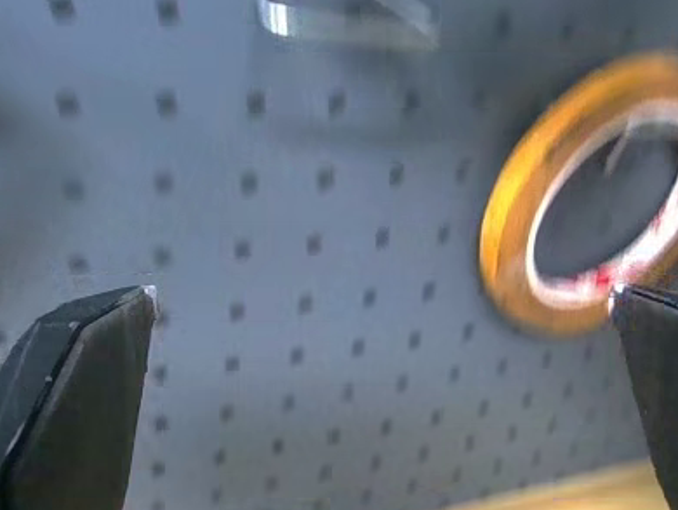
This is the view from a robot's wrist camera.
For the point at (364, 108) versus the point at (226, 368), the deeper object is the point at (226, 368).
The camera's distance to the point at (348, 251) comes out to 226 mm.
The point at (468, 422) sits 301 mm from the camera.
